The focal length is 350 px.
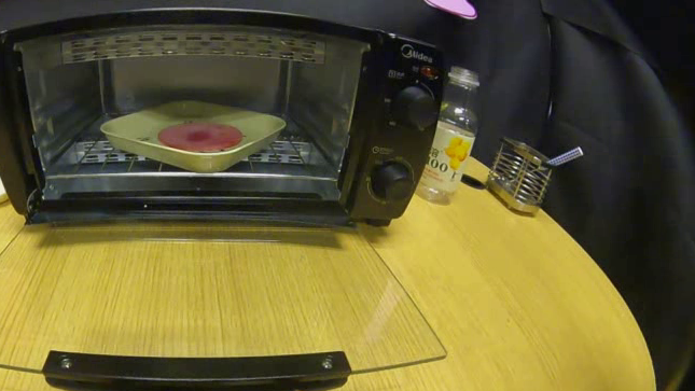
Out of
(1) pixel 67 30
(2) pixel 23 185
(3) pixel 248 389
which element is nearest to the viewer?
(3) pixel 248 389

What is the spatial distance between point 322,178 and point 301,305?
13.3cm

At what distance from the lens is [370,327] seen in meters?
0.221

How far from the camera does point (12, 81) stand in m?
0.151

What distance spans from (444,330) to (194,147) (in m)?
0.276

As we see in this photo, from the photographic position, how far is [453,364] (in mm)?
209

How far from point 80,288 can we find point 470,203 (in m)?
0.482

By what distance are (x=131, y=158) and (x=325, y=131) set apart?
18.7 centimetres

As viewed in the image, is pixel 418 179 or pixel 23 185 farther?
pixel 418 179

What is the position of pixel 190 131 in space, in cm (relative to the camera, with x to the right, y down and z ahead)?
(-15.4, -7.9, 32.2)

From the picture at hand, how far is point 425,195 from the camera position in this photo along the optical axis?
1.459 feet

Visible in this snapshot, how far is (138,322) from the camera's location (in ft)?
0.549

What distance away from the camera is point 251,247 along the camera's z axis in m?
0.269

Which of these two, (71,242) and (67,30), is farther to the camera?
(71,242)

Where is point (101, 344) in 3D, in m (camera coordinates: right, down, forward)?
(-0.137, 0.097, 0.143)

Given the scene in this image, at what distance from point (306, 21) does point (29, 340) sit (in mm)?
307

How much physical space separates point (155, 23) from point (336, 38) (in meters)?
0.125

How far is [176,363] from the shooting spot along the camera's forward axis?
11.8 centimetres

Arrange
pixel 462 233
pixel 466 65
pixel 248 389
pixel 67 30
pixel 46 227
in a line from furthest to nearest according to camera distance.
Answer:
pixel 466 65
pixel 462 233
pixel 46 227
pixel 67 30
pixel 248 389

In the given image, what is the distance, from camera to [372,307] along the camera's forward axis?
0.241m

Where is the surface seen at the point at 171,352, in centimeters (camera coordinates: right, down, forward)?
(-9.4, 10.1, 15.6)

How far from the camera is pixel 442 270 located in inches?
12.18
